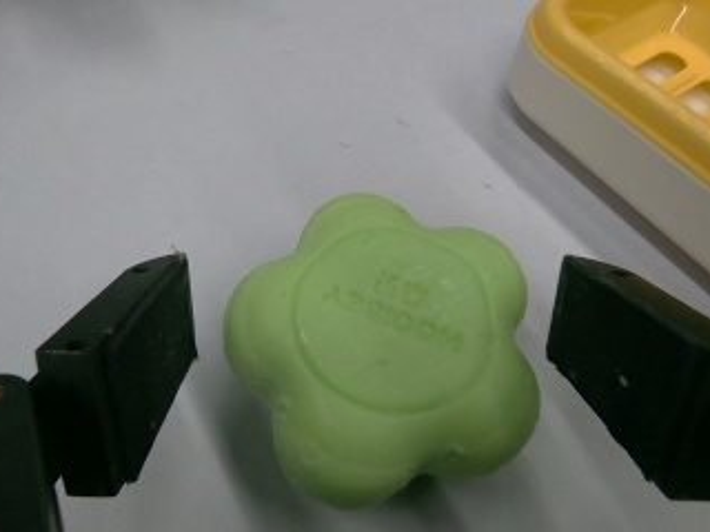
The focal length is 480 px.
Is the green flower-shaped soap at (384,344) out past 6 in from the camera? No
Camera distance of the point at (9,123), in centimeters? 15.2 cm
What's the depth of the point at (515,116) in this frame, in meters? 0.168 m
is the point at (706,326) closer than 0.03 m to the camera No
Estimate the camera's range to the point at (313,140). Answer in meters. 0.157 m
